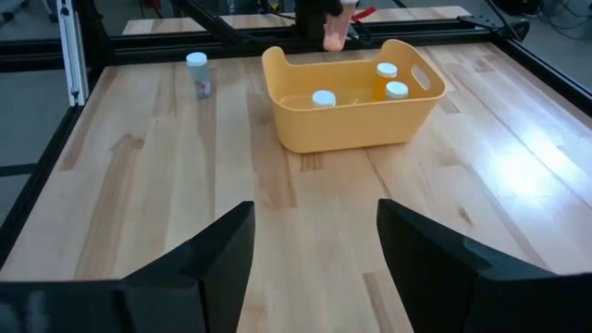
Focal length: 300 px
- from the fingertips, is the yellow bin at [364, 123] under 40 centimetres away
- Yes
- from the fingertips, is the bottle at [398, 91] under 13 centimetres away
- No
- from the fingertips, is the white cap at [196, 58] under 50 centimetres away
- Yes
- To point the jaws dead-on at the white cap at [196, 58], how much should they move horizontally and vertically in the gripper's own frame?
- 14.4 centimetres to the left, 4.6 centimetres up
